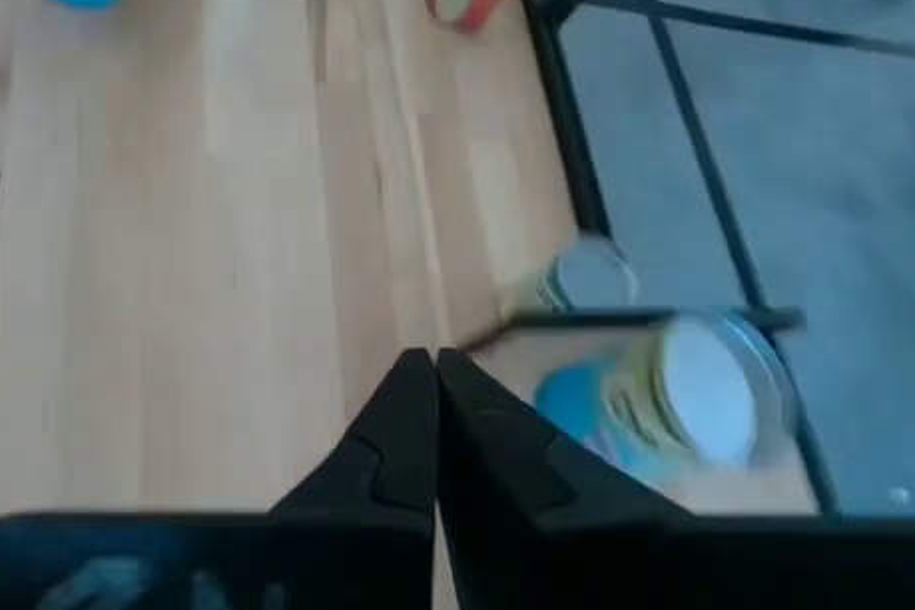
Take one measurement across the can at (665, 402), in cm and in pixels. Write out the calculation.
Actual size ≈ 5.9 cm
Endpoints: (657, 328), (674, 469)
Size in pixels = sqrt((674 - 657)^2 + (469 - 328)^2) = 142 px
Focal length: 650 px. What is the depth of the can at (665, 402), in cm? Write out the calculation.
Distance = focal length * actual size / size in pixels = 650 * 5.9 / 142 = 27.0 cm
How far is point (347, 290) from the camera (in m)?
0.502
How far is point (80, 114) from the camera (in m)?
0.486
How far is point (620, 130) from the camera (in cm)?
183.9
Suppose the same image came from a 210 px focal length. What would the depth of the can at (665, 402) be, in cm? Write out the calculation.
Distance = focal length * actual size / size in pixels = 210 * 5.9 / 142 = 8.7 cm
